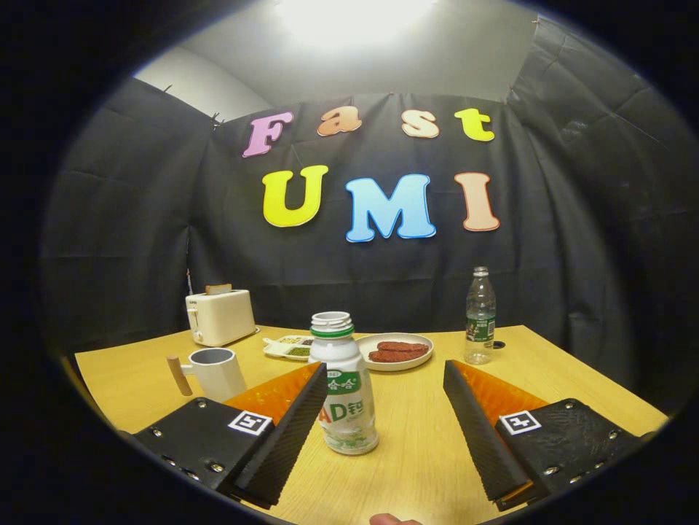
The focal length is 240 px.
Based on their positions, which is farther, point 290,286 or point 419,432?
point 290,286

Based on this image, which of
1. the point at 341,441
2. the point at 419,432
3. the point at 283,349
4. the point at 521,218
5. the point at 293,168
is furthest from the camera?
the point at 293,168

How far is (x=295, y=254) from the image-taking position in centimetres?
89.4

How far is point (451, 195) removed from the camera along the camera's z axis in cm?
80.5

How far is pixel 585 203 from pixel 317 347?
107.1cm

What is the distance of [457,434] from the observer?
195 millimetres

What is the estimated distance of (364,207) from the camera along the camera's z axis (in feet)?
2.817

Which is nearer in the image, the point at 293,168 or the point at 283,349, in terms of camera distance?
the point at 283,349

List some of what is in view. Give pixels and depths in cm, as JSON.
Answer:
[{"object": "wooden table", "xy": [572, 378], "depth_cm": 21.7}, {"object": "cup", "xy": [217, 371], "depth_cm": 25.3}, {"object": "bottle", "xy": [345, 387], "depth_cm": 17.6}]

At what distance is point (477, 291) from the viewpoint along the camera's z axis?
40.7cm

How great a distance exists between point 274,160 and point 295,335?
83.7 centimetres

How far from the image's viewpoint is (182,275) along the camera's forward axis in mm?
946

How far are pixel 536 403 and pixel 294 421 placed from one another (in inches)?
4.28

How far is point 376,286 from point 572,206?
0.873 m

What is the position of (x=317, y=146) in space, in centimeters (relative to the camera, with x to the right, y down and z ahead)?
(-15.6, -57.1, 92.1)

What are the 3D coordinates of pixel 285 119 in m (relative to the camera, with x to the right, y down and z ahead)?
(-0.355, -0.815, 0.971)

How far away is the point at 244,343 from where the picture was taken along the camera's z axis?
61.5 centimetres

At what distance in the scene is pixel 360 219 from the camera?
857 mm
